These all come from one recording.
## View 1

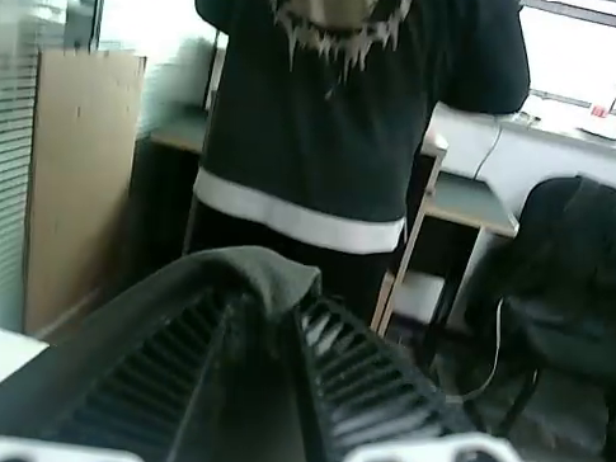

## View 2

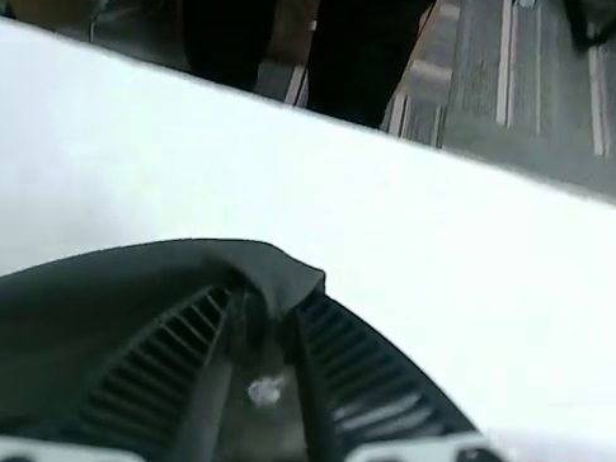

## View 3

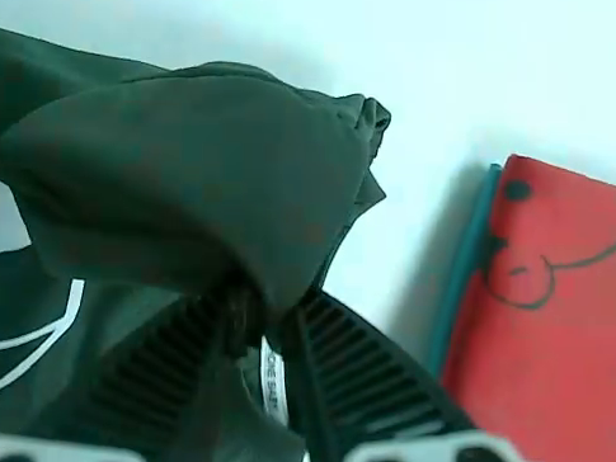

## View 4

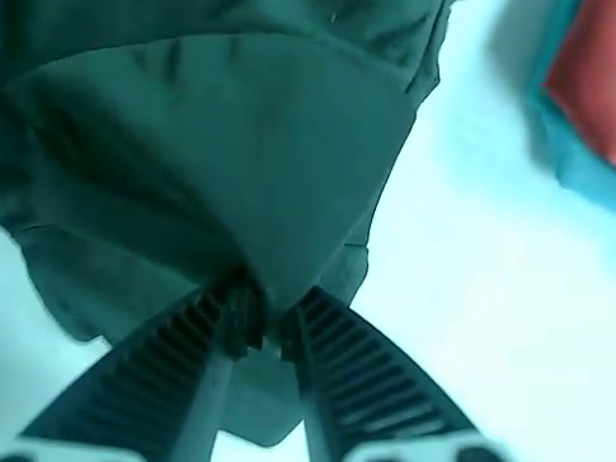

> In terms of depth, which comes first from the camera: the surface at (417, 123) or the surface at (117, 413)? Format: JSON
{"answer": "surface at (117, 413)"}
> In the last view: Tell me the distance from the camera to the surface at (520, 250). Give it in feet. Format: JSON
{"answer_ft": 0.8}
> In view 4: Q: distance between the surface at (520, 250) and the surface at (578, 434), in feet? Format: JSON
{"answer_ft": 0.3}
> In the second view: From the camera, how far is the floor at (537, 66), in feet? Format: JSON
{"answer_ft": 4.6}
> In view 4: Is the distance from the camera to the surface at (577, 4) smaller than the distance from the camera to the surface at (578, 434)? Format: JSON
{"answer": true}
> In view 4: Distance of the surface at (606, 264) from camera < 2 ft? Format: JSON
{"answer": true}
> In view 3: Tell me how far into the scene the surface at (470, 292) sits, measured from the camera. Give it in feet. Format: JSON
{"answer_ft": 0.7}
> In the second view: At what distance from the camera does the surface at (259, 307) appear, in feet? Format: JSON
{"answer_ft": 0.4}
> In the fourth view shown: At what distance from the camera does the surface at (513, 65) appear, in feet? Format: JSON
{"answer_ft": 0.8}
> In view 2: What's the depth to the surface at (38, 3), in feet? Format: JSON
{"answer_ft": 3.6}
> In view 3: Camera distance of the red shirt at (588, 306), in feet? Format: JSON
{"answer_ft": 0.7}
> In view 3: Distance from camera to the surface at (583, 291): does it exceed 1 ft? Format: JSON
{"answer": false}
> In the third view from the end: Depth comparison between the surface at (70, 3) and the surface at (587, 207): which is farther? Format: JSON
{"answer": "surface at (70, 3)"}
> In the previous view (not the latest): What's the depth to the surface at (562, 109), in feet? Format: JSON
{"answer_ft": 0.8}
